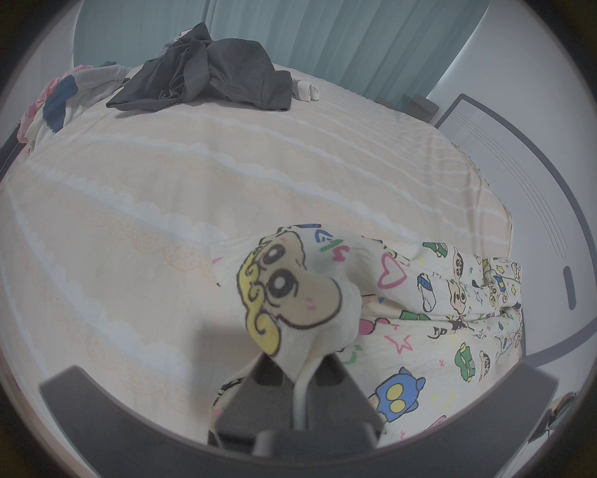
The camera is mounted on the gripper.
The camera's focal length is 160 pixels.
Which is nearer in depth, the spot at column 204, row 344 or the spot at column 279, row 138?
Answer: The spot at column 204, row 344
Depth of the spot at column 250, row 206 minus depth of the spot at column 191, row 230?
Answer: Approximately 2.3 centimeters
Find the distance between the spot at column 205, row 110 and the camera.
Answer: Approximately 17.3 centimeters
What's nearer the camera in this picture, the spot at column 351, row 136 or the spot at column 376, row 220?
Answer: The spot at column 376, row 220
